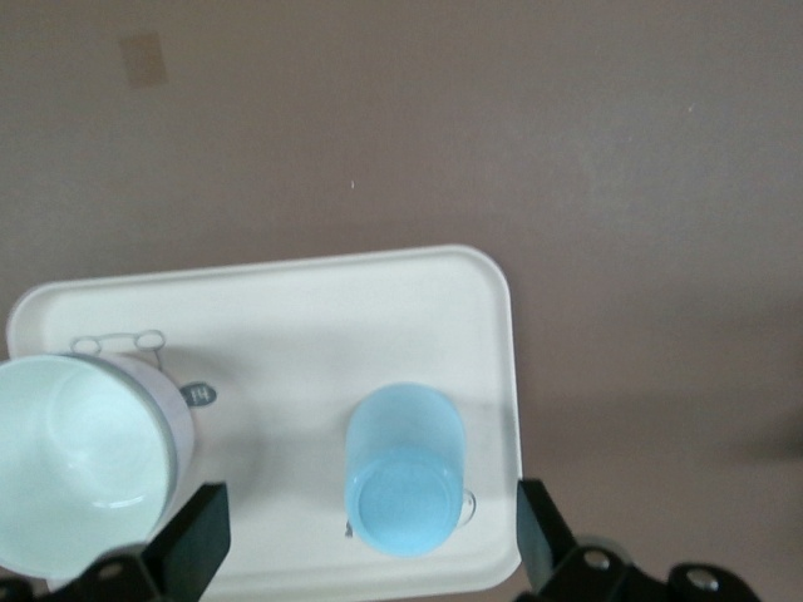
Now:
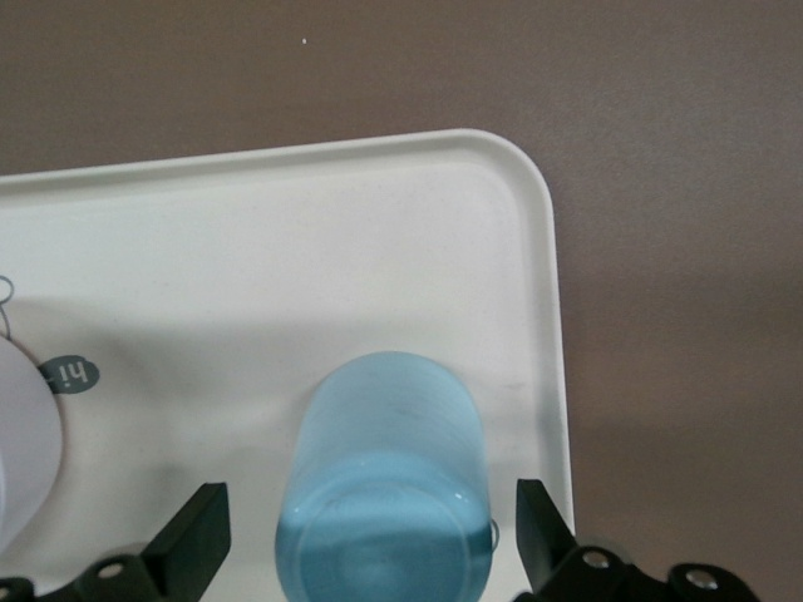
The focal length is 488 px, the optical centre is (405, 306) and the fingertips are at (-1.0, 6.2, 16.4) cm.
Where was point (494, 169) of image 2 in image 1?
[474, 268]
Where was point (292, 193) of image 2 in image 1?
[343, 283]
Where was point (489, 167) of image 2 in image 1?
[470, 266]
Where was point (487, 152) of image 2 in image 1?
[468, 258]
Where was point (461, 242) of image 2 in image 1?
[451, 313]
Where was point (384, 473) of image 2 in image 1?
[403, 453]
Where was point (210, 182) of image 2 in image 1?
[291, 276]
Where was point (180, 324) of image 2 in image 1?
[269, 363]
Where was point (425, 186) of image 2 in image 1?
[428, 278]
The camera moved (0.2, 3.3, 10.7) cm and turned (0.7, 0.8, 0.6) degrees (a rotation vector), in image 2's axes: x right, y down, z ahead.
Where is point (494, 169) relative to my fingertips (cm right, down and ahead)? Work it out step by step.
Match in image 1: (474, 268)
Lens distortion: small
With the camera's turn undone = (474, 268) rotated by (-0.7, -0.8, -0.6) degrees = (467, 273)
Disparity in y = 273 - 169 = 104 px
Pixels from centre = 273 - 306 = -33 px
Depth = (focal length × move down - pixels from centre × move ahead) / disparity = (488 × 3.3 - (-33) × 10.7) / 104 = (1610.4 - (-353.1)) / 104 = 1963.5 / 104 = 18.9 cm
Right of the camera = (x - centre x) × depth / focal length = (494 - 405) × 18.9 / 488 = 3.4 cm
Down from the camera = (y - centre y) × depth / focal length = (169 - 306) × 18.9 / 488 = -5.3 cm
Offset = (right, down, depth) - fingertips = (3.4, -5.3, 18.9) - (-1.0, 6.2, 16.4) = (4.4, -11.5, 2.5) cm
If I closed now, would that point be between the fingertips? no
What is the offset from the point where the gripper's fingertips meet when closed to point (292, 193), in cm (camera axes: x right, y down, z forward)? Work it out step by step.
Match in image 1: (343, 283)
Lens distortion: small
With the camera's turn undone = (343, 283) rotated by (-0.7, -0.8, -0.6) degrees = (336, 290)
Disparity in y = 290 - 193 = 97 px
Pixels from centre = 290 - 306 = -16 px
Depth = (focal length × move down - pixels from centre × move ahead) / disparity = (488 × 3.3 - (-16) × 10.7) / 97 = (1610.4 - (-171.2)) / 97 = 1781.6 / 97 = 18.4 cm
Right of the camera = (x - centre x) × depth / focal length = (292 - 405) × 18.4 / 488 = -4.3 cm
Down from the camera = (y - centre y) × depth / focal length = (193 - 306) × 18.4 / 488 = -4.3 cm
Offset = (right, down, depth) - fingertips = (-4.3, -4.3, 18.4) - (-1.0, 6.2, 16.4) = (-3.3, -10.5, 2.0) cm
If I closed now, would that point be between the fingertips? no
